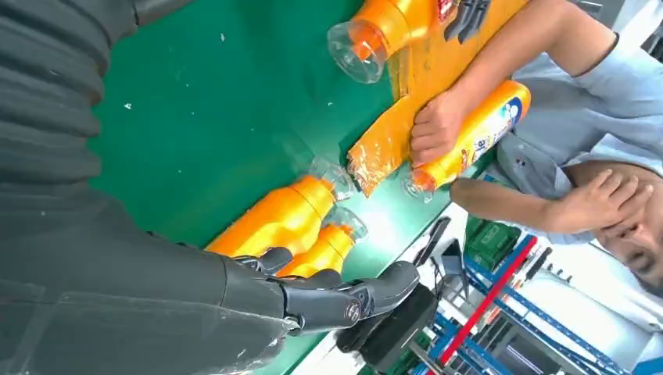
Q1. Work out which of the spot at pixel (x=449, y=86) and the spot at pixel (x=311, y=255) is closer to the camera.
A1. The spot at pixel (x=311, y=255)

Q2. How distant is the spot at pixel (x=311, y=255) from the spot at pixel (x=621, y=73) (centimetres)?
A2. 57.5 centimetres

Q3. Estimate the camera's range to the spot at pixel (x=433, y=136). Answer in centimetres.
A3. 51.2 centimetres

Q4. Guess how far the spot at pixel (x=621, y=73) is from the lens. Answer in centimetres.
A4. 54.2 centimetres

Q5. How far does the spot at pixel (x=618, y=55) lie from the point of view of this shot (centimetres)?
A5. 53.2 centimetres

